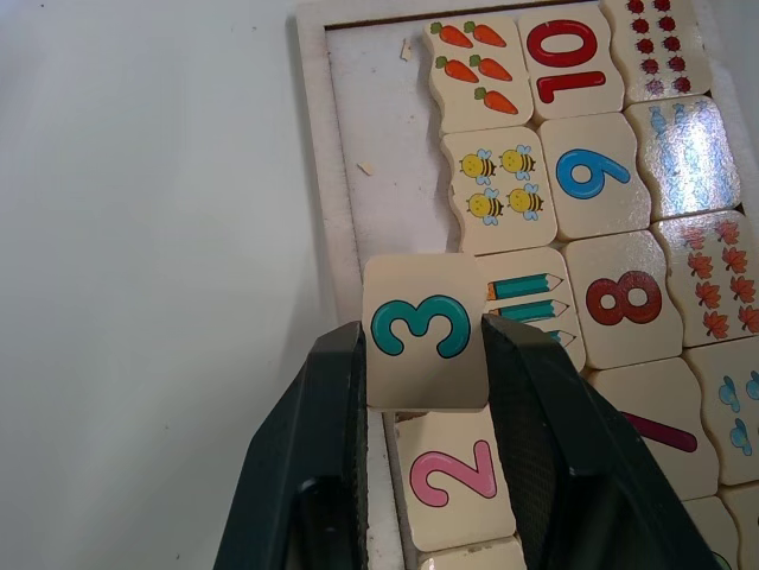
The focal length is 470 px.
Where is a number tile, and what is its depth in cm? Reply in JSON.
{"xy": [657, 394], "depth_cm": 12.5}
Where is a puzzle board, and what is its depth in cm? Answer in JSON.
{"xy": [394, 210], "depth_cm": 13.3}
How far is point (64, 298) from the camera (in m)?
0.127
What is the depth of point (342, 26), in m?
0.142
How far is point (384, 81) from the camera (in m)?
0.139
